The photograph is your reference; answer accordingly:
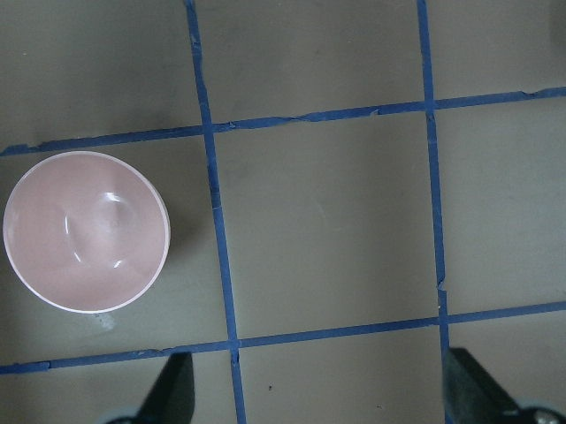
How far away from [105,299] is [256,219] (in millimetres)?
169

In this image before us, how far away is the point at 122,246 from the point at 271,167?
0.183 m

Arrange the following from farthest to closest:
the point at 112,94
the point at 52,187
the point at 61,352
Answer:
the point at 61,352, the point at 112,94, the point at 52,187

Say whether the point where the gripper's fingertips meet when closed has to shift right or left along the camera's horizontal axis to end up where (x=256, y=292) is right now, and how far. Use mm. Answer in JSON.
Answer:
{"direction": "left", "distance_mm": 45}

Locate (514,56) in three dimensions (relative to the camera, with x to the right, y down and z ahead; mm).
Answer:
(239, -162, 431)

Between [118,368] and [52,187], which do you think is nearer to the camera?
[52,187]

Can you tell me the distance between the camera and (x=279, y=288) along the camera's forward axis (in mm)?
451

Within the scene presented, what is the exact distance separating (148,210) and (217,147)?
0.334 feet

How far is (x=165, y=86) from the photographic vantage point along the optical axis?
1.393 feet

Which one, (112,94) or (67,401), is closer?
(112,94)

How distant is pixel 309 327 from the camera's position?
0.457 m

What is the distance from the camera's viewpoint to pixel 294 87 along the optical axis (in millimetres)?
428

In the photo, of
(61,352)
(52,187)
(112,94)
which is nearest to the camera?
(52,187)

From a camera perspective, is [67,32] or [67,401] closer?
[67,32]

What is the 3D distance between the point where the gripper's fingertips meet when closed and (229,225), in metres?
0.295

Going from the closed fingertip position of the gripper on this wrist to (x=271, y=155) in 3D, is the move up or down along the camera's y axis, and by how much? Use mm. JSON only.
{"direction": "up", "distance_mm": 117}

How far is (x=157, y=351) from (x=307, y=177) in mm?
256

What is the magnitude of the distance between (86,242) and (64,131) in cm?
12.0

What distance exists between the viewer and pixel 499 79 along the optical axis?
1.421 ft

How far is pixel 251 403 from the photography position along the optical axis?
466 millimetres

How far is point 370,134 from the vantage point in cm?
43.6

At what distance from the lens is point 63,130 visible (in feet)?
1.402

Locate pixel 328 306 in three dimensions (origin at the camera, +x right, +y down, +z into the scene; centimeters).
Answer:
(4.5, 10.8, 45.5)

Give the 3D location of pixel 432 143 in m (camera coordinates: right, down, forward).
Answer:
(0.154, -0.071, 0.439)

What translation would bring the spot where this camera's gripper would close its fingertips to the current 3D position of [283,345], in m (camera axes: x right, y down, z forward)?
(-0.016, 0.094, 0.300)

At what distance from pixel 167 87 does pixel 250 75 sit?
0.286 feet

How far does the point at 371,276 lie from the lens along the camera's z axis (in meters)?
0.453
